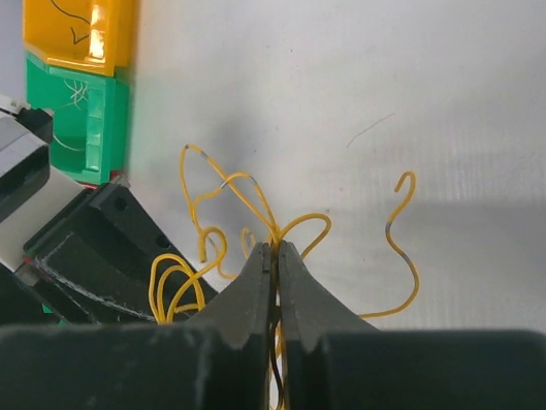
Input: If you stretched a string from the point at (413, 73) straight to the single curl at (414, 266), how long would it be?
Output: About 9.1cm
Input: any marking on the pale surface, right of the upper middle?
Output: a thin dark line, like a scratch or hair
Input: I want to know how far the single curl at (414, 266) is from the camera.
Output: About 19.3cm
Input: Are the camera and the point at (413, 73) more than 30cm apart?
Output: No
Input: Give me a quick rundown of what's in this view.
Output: Dark gripper fingers at the bottom are up against a loose tangle of yellow wires over a pale, smooth surface. Another dark mechanical part sits at the left, with an orange bin and a green bin in the upper left corner. Some thin strands are lying in the bins.
Input: What's the depth to the spot at pixel (522, 34)?
Output: About 14.9cm
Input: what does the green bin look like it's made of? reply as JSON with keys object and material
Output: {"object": "green bin", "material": "plastic"}
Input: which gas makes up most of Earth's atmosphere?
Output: nitrogen
